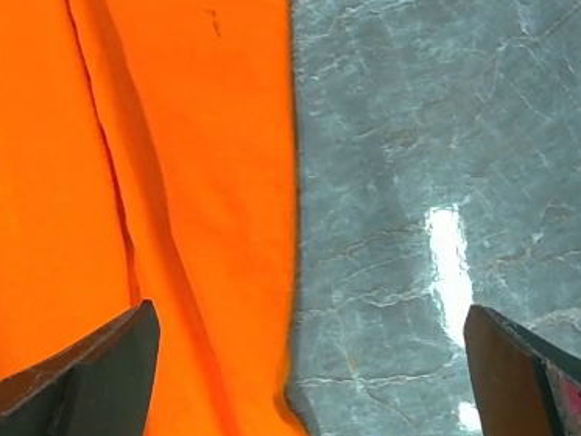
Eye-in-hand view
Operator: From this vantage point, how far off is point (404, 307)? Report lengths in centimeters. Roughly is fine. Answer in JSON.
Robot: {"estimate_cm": 29}
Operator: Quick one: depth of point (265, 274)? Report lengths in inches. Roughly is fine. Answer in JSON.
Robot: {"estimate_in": 11}
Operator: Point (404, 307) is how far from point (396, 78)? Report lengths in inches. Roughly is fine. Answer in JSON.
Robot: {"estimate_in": 4}
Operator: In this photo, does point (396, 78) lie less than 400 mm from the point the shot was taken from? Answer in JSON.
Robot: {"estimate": true}
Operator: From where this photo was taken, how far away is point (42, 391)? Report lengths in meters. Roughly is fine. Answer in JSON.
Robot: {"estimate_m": 0.09}
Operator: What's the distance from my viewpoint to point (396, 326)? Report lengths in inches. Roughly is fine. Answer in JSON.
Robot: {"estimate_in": 12}
